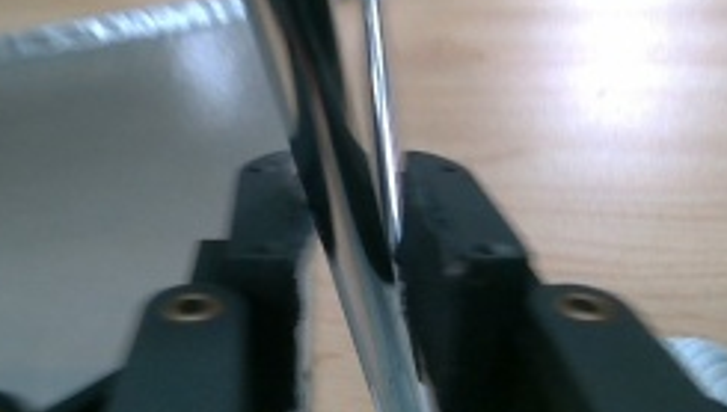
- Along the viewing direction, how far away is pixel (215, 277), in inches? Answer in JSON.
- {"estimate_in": 3.0}
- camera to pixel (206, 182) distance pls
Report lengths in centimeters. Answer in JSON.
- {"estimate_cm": 25.8}
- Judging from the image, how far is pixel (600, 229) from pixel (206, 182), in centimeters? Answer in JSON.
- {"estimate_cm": 14.7}
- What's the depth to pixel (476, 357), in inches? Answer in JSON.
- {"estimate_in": 3.1}
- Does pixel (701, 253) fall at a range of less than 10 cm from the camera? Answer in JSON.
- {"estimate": false}
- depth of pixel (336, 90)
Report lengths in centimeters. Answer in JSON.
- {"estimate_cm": 7.5}
